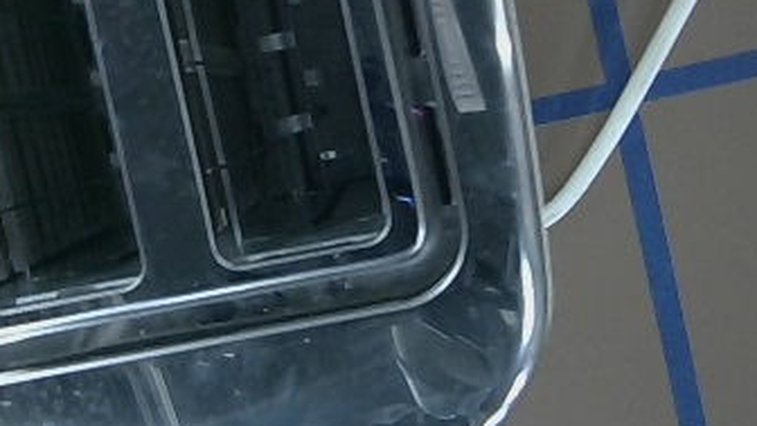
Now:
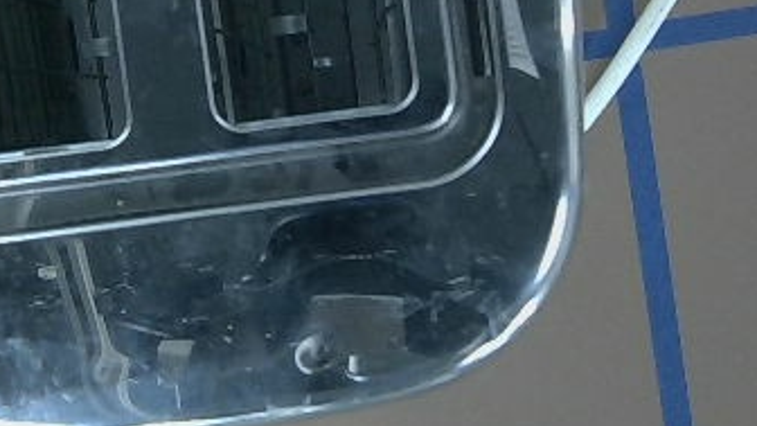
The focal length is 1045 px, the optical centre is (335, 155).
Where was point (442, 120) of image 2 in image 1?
[416, 247]
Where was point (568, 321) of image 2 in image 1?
[587, 359]
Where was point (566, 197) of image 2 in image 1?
[530, 307]
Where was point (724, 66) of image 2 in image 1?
[719, 110]
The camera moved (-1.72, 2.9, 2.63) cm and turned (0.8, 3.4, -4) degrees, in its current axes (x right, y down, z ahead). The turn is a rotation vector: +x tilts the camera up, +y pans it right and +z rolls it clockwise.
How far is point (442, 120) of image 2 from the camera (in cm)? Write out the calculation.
Match in image 1: (416, 247)
Lens distortion: small
With the camera's turn undone = (416, 247) rotated by (-0.8, -3.4, 4) degrees = (347, 265)
Disparity in y = 265 - 120 = 145 px
Pixels from centre = 265 - 155 = 110 px
Depth = (focal length * move down - pixels from centre * move ahead) / disparity = (1045 * 2.9 - 110 * 2.63) / 145 = (3030.5 - 289.3) / 145 = 2741.2 / 145 = 18.9 cm
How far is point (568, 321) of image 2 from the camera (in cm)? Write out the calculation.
Match in image 1: (587, 359)
Lens distortion: small
With the camera's turn undone = (587, 359) rotated by (-0.8, -3.4, 4) degrees = (508, 386)
Disparity in y = 386 - 321 = 65 px
Pixels from centre = 386 - 155 = 231 px
Depth = (focal length * move down - pixels from centre * move ahead) / disparity = (1045 * 2.9 - 231 * 2.63) / 65 = (3030.5 - 607.53) / 65 = 2422.97 / 65 = 37.3 cm
